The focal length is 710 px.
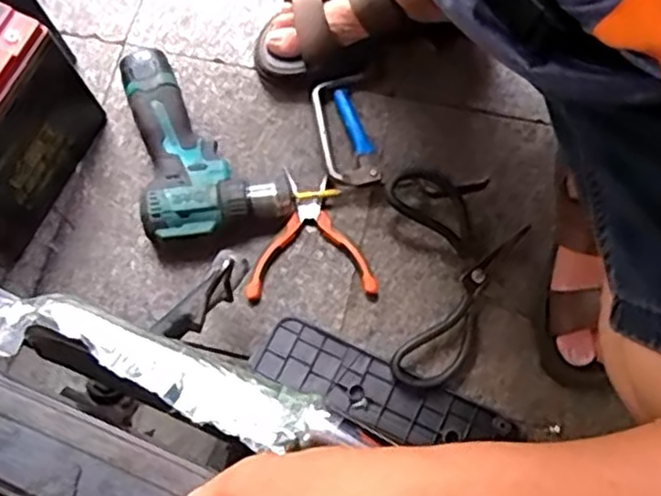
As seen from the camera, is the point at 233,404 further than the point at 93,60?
No

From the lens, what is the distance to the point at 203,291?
1.915 feet

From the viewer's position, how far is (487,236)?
27.11 inches

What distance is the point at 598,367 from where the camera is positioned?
638 mm

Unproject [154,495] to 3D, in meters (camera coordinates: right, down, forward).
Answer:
(-0.076, 0.106, 0.306)

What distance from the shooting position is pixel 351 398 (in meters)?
0.652

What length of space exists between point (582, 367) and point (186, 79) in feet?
1.609

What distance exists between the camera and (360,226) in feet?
2.332

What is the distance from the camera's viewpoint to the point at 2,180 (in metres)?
0.628

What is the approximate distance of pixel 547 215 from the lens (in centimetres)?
70.8

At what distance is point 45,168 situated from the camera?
2.236ft

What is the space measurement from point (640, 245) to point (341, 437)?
0.187 metres

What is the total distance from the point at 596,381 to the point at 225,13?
542 millimetres

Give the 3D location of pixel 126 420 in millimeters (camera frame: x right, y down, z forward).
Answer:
(-136, 115, 474)

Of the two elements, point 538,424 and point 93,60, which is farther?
point 93,60

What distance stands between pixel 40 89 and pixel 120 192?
131mm

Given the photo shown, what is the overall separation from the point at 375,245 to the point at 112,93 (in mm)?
325

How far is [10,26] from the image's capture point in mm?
589

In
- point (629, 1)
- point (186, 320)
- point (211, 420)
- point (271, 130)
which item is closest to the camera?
point (629, 1)

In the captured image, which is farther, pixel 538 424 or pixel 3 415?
pixel 538 424

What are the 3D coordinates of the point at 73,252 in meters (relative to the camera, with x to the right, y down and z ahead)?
(-0.254, 0.005, 0.704)

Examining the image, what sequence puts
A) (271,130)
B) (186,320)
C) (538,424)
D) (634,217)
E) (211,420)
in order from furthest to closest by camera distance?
(271,130)
(538,424)
(186,320)
(634,217)
(211,420)

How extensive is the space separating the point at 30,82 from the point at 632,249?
50.2 centimetres
